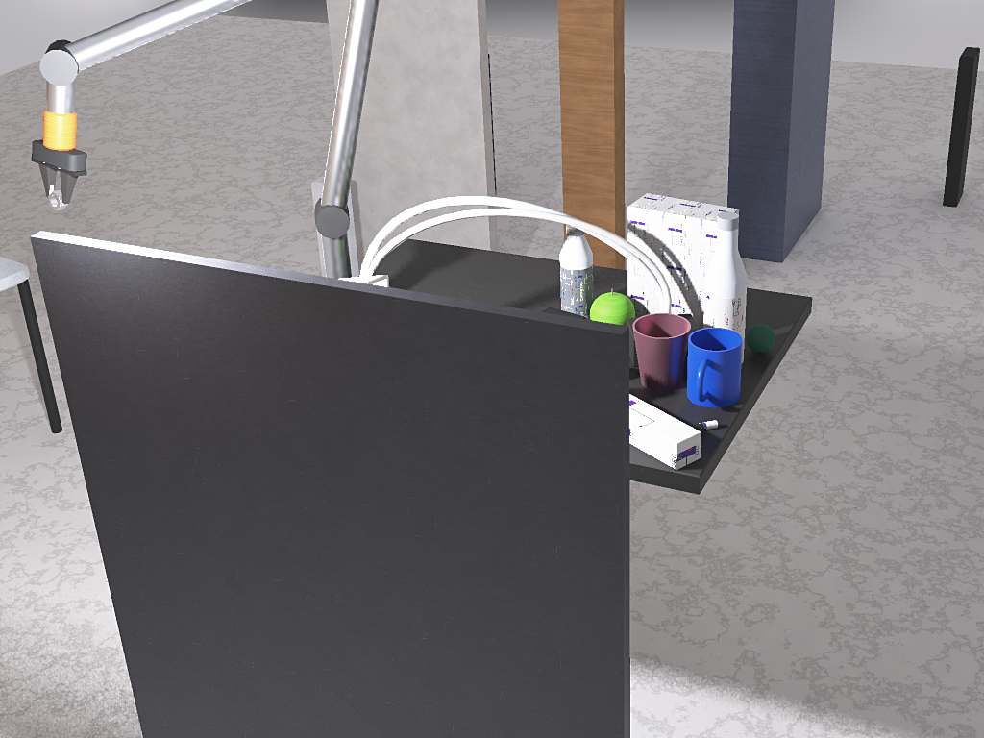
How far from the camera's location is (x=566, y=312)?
7.050 ft

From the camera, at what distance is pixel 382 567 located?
165.2cm

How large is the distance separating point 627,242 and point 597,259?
189.3 centimetres

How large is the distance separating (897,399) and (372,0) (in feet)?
6.667

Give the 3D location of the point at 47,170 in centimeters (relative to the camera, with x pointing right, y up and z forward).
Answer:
(-65.8, 29.4, 200.7)

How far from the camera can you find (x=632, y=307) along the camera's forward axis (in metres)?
2.101

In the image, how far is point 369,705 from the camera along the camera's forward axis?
178.0 cm

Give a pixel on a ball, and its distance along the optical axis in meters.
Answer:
(760, 338), 2.021 meters

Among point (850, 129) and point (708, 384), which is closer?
point (708, 384)

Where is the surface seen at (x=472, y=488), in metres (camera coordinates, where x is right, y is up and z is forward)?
(-0.022, -0.135, 1.530)

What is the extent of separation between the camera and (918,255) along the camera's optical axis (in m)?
4.237

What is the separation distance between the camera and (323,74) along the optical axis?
6410 mm

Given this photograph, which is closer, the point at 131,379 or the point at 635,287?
the point at 131,379

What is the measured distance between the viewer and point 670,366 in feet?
6.341

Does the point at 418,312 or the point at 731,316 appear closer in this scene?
the point at 418,312

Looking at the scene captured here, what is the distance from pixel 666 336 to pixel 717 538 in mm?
1089

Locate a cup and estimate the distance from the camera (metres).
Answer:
(661, 350), 1.915 metres

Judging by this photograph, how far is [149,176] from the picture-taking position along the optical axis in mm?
5251

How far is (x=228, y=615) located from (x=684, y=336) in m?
0.738
